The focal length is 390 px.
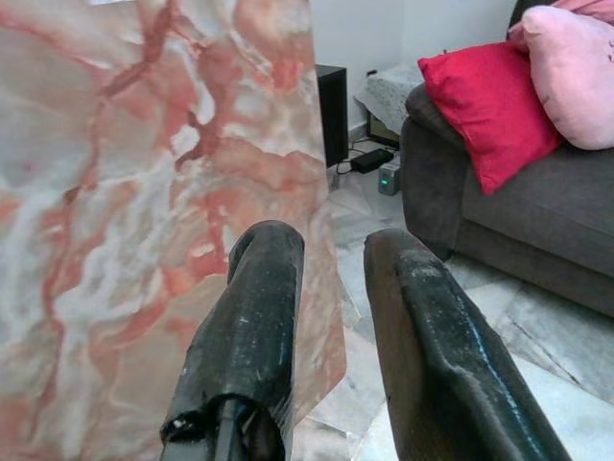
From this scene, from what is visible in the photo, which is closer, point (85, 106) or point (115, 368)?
point (85, 106)

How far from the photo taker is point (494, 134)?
843 millimetres

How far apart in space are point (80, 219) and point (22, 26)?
0.126 metres

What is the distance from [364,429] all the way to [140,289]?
0.669m

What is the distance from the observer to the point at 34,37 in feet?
0.777

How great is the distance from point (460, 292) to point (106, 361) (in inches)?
13.92

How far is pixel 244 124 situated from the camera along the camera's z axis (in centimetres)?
35.9

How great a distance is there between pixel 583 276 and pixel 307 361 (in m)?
0.710

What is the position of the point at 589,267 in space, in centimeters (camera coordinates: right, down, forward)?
(62.5, 9.9, 84.4)

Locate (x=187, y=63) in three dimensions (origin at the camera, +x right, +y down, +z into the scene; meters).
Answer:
(-0.093, -0.125, 0.305)

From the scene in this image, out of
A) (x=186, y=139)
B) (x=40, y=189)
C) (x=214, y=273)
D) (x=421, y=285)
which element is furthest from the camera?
(x=214, y=273)

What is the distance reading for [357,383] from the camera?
90.3 cm

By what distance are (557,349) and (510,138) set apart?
19.83 inches

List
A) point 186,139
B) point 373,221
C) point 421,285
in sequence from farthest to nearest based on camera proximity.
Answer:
point 373,221
point 186,139
point 421,285

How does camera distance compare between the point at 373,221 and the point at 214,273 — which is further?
the point at 373,221

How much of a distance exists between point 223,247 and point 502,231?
78.3 cm

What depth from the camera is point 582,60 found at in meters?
0.753

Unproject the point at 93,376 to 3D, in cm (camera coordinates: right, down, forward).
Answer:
(-18.3, 13.3, 33.3)

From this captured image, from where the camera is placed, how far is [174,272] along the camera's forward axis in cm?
35.5

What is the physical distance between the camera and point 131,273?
32.7cm

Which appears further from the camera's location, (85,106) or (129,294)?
(129,294)

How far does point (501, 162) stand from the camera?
0.848 m

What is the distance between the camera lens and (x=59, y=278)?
0.289 meters
